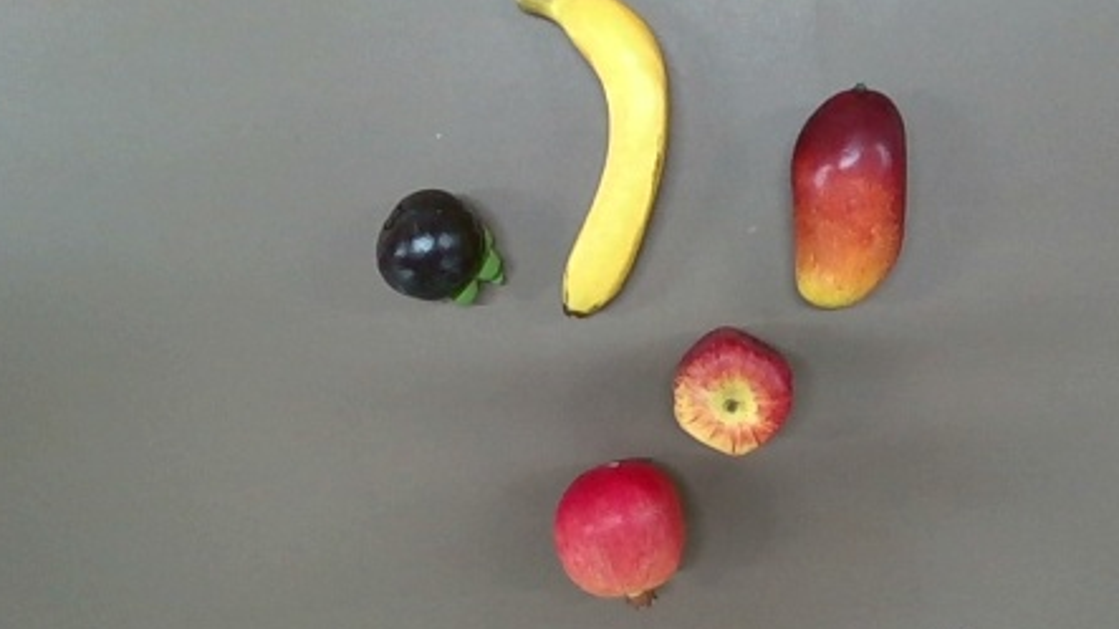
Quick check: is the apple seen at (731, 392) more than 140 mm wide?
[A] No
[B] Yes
A
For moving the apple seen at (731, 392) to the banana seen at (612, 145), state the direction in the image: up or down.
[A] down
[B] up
B
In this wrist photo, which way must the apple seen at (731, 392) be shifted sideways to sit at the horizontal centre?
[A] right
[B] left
B
